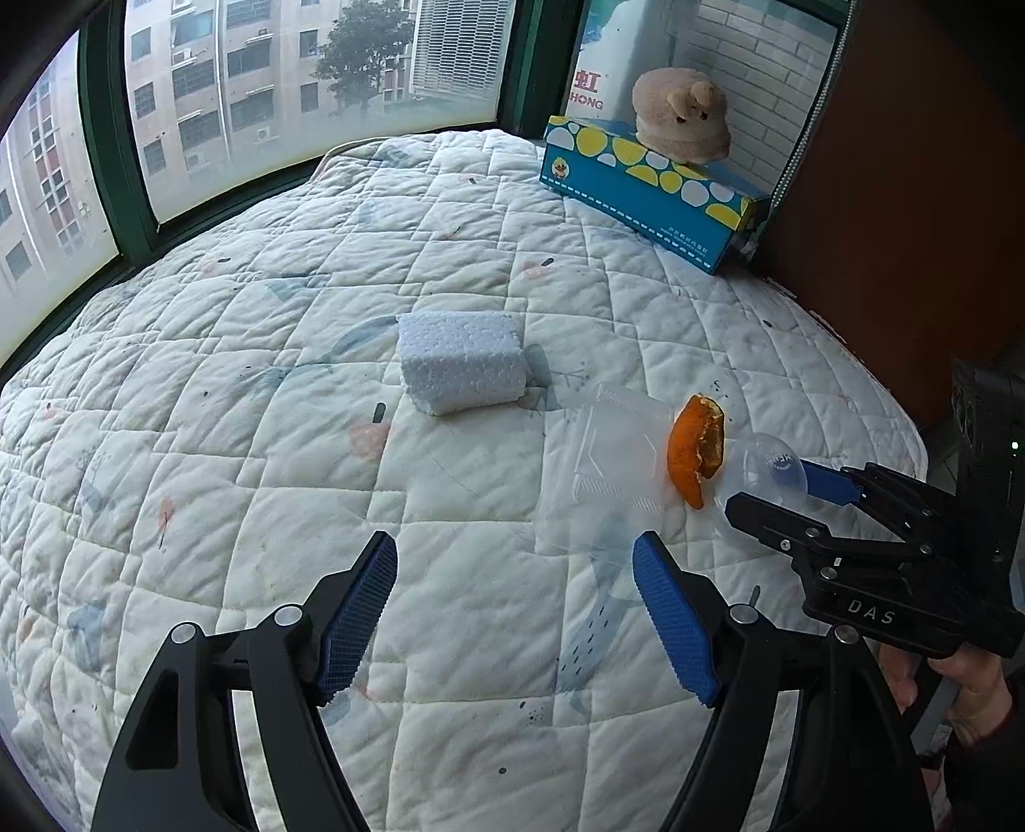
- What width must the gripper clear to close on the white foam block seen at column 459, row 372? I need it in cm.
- ~6.1 cm.
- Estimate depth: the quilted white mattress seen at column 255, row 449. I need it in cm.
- ~17.4 cm.
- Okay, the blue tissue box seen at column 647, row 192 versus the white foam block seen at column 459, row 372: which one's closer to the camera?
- The white foam block.
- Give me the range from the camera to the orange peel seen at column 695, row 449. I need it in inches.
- ~6.4 in.
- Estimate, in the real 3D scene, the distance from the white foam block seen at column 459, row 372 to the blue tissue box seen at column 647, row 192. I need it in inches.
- ~10.8 in.
